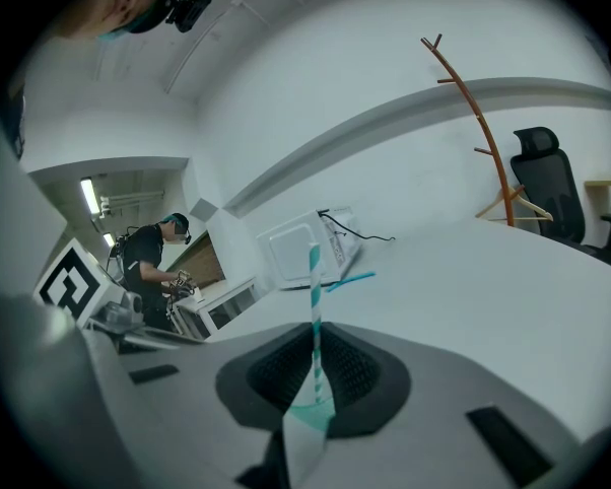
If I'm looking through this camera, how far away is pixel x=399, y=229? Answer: 829mm
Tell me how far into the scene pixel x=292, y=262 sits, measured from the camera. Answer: 543mm
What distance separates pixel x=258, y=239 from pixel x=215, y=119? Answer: 1569mm
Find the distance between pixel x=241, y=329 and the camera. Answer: 410mm
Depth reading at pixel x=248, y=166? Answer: 1120mm
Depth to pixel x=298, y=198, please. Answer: 1129mm
